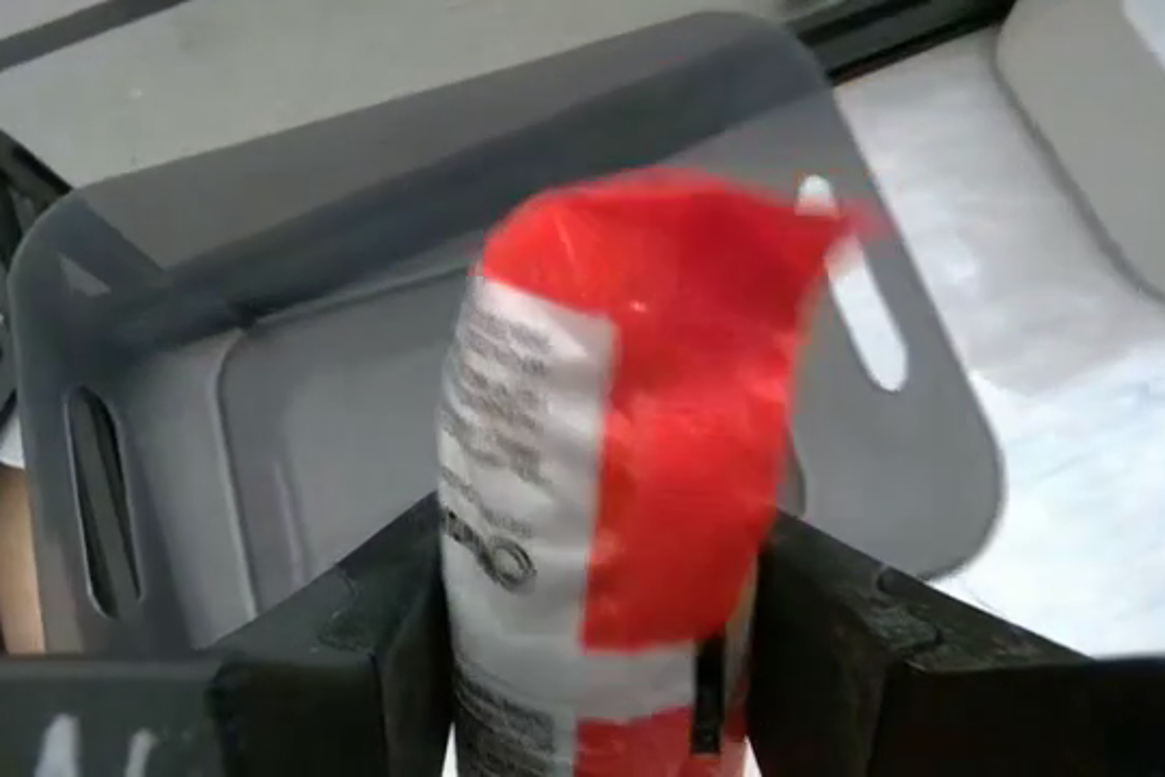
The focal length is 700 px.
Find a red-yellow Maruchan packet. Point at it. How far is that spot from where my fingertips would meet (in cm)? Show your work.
Where the fingertips would meet: at (588, 517), depth ≈ 11.0 cm
Red-yellow Maruchan packet: at (615, 396), depth ≈ 6.6 cm
Ahead = object depth - fingertip depth = 6.6 - 11.0 = -4.4 cm
Right of the fingertips ≈ -0.1 cm
Down from the fingertips ≈ -1.9 cm
Distance = √(ahead² + right² + down²) = √((-4.4)² + (-0.1)² + (-1.9)²) = 4.8 cm
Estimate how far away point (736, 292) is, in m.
0.067
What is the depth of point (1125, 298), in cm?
22.5
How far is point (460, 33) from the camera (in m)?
0.271
